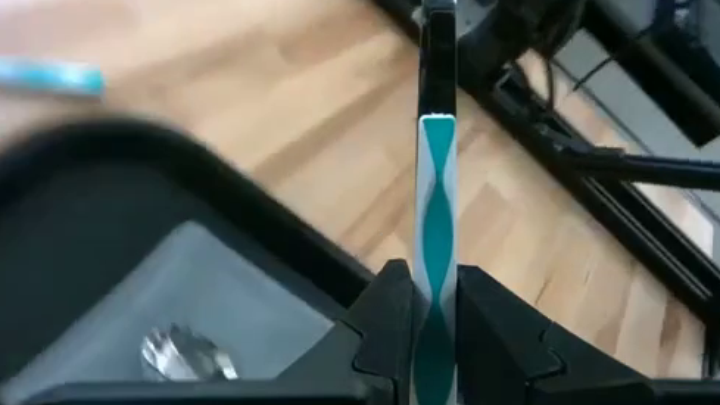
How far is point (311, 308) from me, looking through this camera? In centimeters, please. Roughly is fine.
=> 29 cm
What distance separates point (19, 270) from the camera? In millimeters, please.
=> 247 mm
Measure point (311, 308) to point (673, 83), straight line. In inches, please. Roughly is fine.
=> 25 in
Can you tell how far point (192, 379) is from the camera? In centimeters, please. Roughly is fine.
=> 25 cm
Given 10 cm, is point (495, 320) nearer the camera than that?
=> Yes
